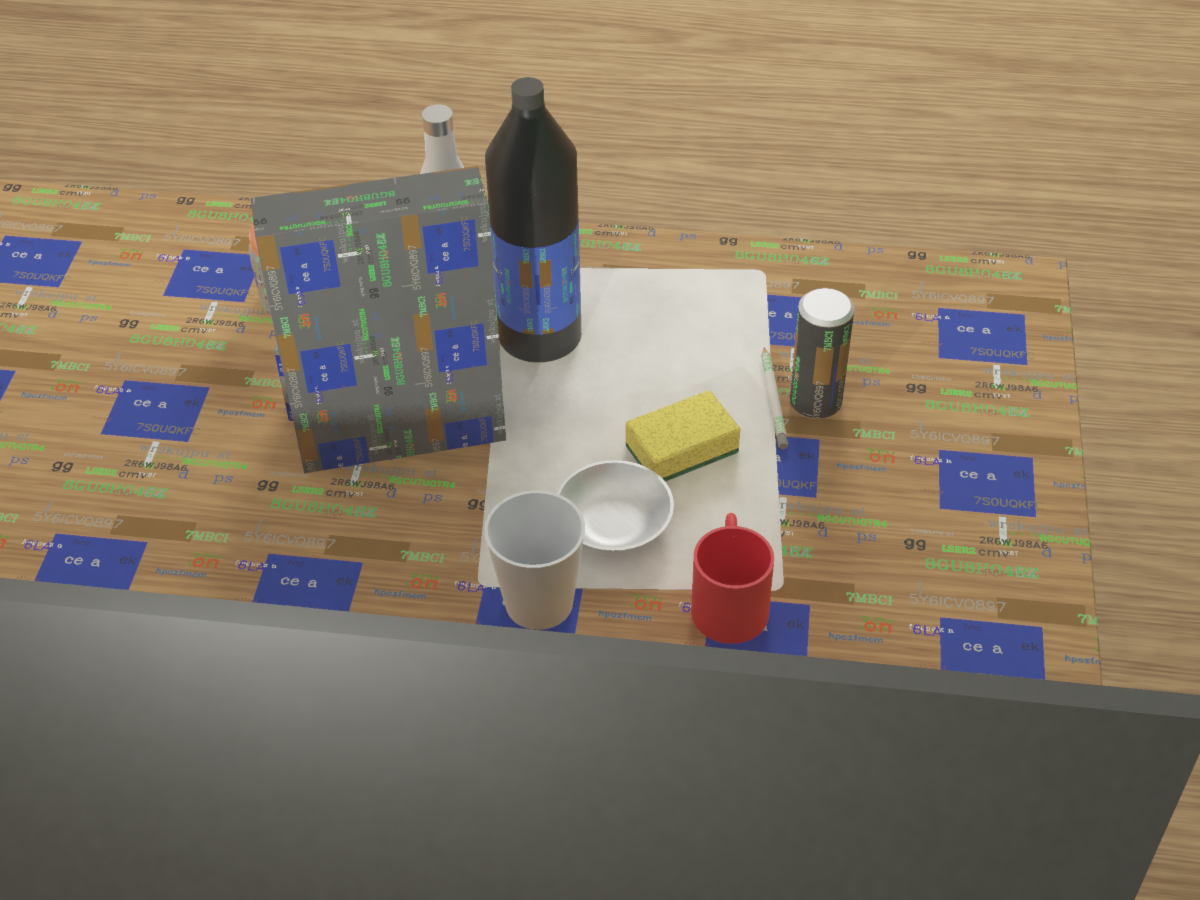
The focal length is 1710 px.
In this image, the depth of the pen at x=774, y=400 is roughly 5.6 ft.
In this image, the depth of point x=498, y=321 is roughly 5.8 ft.
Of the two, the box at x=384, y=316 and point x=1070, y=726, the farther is the box at x=384, y=316.
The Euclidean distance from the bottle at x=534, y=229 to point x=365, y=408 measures 0.8 ft.
